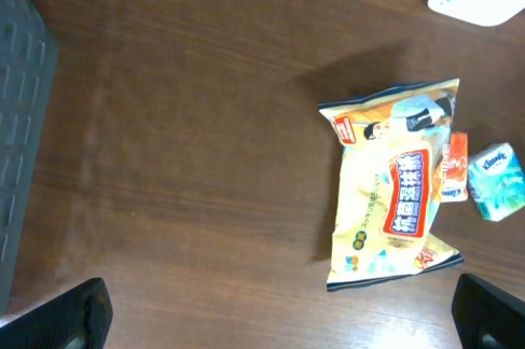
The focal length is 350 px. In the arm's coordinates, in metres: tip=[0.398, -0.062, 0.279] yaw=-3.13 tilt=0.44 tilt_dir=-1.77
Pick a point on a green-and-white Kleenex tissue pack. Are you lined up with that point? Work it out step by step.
Green-and-white Kleenex tissue pack: at (497, 182)
Where the gripper would land: (258, 195)
Offset right in the image ≈ 0.259 m
Offset up in the image ≈ 0.017 m
Image right, in the arm's axes = (cos(yaw), sin(yaw)) = (cos(-3.13), sin(-3.13)) = (-1.000, -0.012)
Image up, in the arm's axes = (-sin(yaw), cos(yaw)) = (0.012, -1.000)
Move = offset right × image right + offset up × image up = 0.259 × (-1.000, -0.012) + 0.017 × (0.012, -1.000) = (-0.259, -0.020) m
Goal = tip + move = (0.398, -0.062) + (-0.259, -0.020) = (0.139, -0.082) m
Length of the move = √((-0.259)² + (-0.020)²) = 0.260 m
Lined up (within 0.02 m)? 0.260 ≥ 0.02, so no
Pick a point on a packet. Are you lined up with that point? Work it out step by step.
Packet: at (392, 124)
Where the gripper would land: (258, 195)
Offset right in the image ≈ 0.125 m
Offset up in the image ≈ 0.074 m
Image right, in the arm's axes = (cos(yaw), sin(yaw)) = (cos(-3.13), sin(-3.13)) = (-1.000, -0.012)
Image up, in the arm's axes = (-sin(yaw), cos(yaw)) = (0.012, -1.000)
Move = offset right × image right + offset up × image up = 0.125 × (-1.000, -0.012) + 0.074 × (0.012, -1.000) = (-0.124, -0.075) m
Goal = tip + move = (0.398, -0.062) + (-0.124, -0.075) = (0.274, -0.137) m
Length of the move = √((-0.124)² + (-0.075)²) = 0.145 m
Lined up (within 0.02 m)? 0.145 ≥ 0.02, so no
